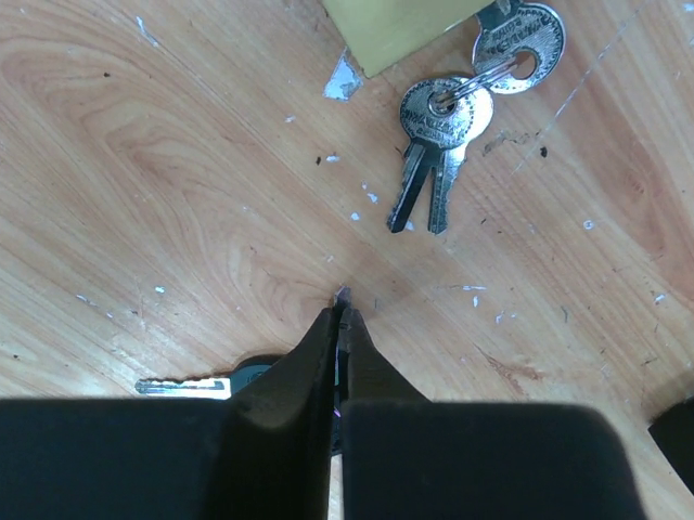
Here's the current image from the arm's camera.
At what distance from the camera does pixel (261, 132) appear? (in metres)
0.121 metres
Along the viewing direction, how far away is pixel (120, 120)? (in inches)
4.7 inches
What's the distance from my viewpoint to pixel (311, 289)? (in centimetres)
14.7 centimetres
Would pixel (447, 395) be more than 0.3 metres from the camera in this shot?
no
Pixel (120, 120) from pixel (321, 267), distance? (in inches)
2.6 inches
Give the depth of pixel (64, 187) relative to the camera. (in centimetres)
13.0 centimetres
